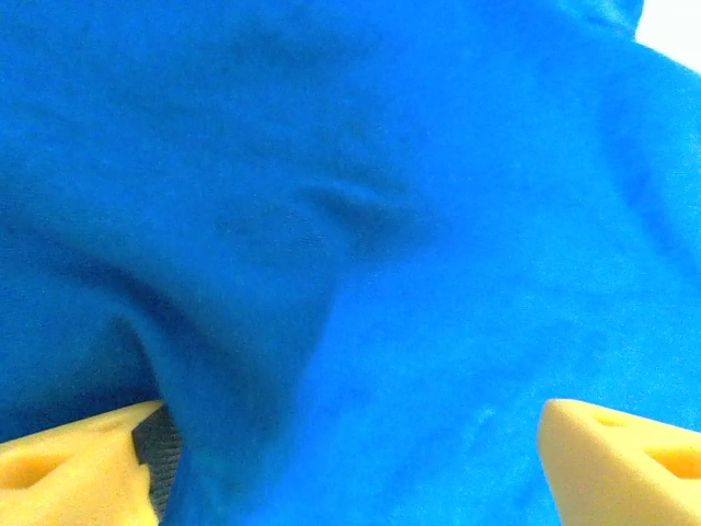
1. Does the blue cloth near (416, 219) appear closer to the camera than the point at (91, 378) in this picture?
no
